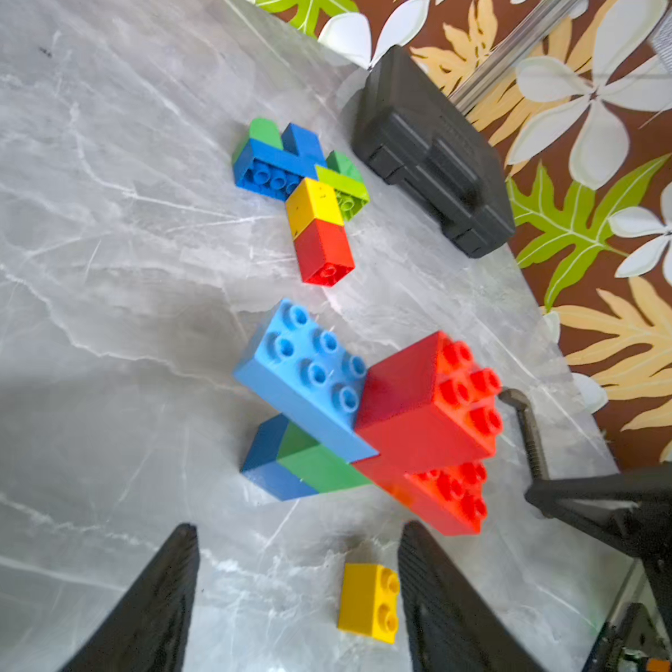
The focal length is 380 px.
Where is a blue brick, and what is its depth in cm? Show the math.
Location: (295, 365)
Edge pixels: (294, 421), (347, 352)
Size in pixels = sqrt((347 - 294)^2 + (421 - 352)^2) = 87 px
True size ≈ 3.5 cm
Distance from the camera = focal length * true size / size in pixels = 380 * 3.5 / 87 = 15.3 cm
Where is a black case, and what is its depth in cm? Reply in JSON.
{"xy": [419, 143], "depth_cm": 41.5}
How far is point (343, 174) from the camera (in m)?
0.35
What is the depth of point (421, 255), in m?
0.45
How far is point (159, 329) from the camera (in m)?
0.22
